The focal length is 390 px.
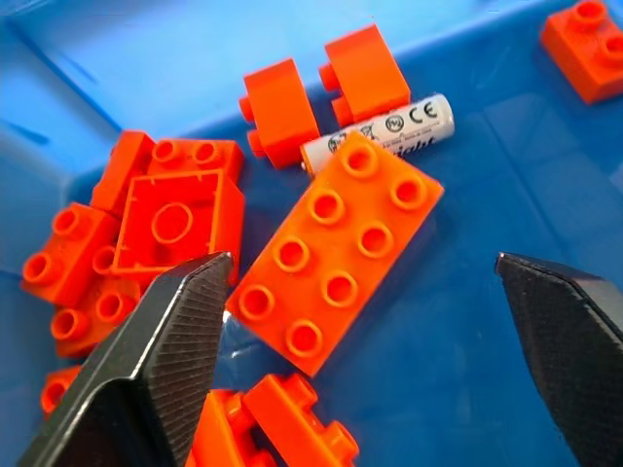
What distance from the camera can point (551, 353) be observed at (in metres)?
0.08

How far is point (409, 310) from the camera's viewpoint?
11.7cm

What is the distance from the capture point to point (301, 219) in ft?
0.35

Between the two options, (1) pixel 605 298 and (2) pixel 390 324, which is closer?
(1) pixel 605 298

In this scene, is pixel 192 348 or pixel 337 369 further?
pixel 337 369

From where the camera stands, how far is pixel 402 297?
0.389ft

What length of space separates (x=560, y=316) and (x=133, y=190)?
12.1 cm

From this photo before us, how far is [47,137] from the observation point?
5.63 inches

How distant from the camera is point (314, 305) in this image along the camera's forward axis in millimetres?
102

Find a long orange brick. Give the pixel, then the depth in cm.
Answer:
(336,253), 10.5 cm

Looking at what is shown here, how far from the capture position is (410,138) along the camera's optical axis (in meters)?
0.13

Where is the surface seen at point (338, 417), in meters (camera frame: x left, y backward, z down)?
(-0.009, -0.111, 0.054)

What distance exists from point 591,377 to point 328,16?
0.13m

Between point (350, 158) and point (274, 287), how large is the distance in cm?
4.2

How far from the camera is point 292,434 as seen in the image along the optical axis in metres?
0.10

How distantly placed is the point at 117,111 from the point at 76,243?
5.2cm

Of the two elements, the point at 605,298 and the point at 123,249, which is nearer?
the point at 605,298

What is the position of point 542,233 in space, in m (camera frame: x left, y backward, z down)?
(-0.072, -0.117, 0.000)
